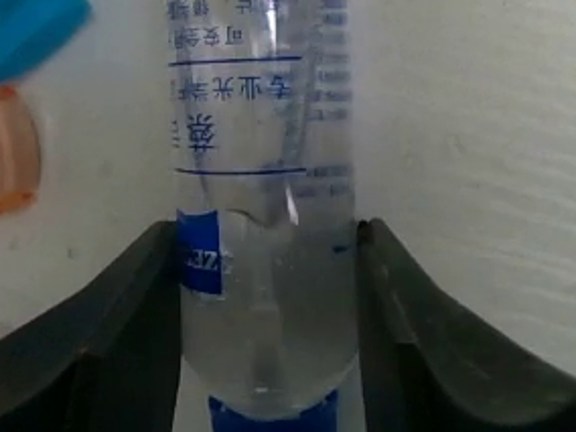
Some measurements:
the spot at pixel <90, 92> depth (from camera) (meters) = 0.161
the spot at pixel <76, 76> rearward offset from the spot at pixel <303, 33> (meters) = 0.036
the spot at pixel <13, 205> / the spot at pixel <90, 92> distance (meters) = 0.028
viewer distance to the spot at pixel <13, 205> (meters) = 0.165
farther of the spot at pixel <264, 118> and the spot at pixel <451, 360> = spot at pixel <264, 118>
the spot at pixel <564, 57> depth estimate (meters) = 0.141
